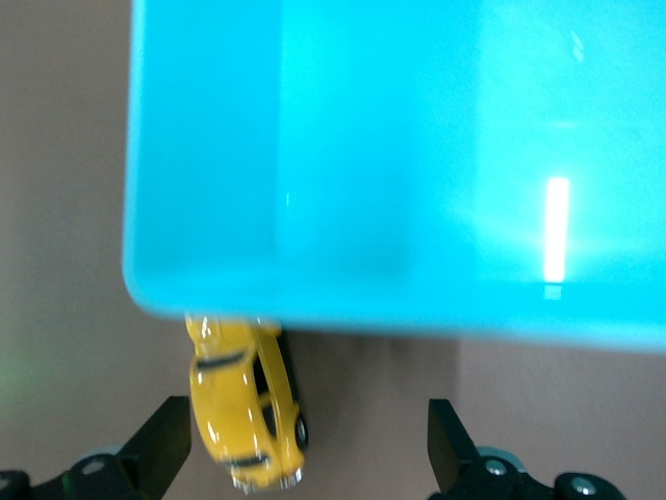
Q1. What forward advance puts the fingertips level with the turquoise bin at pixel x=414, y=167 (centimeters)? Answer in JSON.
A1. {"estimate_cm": 5.1}

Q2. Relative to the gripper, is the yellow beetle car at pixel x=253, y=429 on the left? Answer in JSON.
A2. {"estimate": true}

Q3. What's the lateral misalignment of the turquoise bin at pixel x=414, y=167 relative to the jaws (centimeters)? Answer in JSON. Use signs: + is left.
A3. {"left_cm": -5.0}

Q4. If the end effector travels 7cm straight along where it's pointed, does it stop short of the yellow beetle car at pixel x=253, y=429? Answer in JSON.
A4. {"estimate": false}

